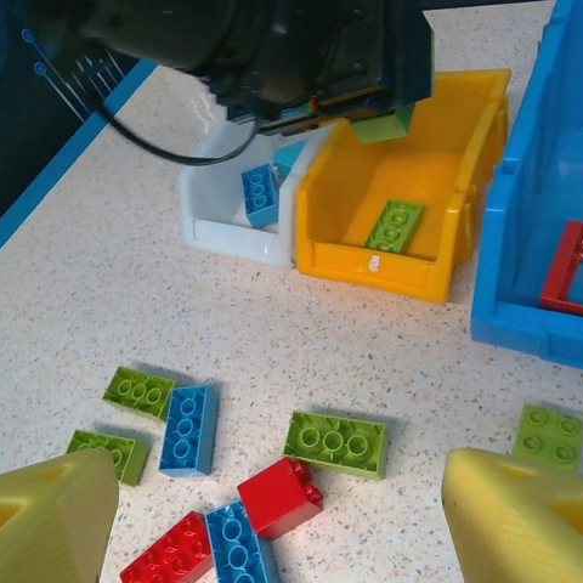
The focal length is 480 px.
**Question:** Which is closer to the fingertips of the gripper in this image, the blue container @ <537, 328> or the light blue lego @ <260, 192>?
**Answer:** The blue container

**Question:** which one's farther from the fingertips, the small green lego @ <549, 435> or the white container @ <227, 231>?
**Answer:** The white container

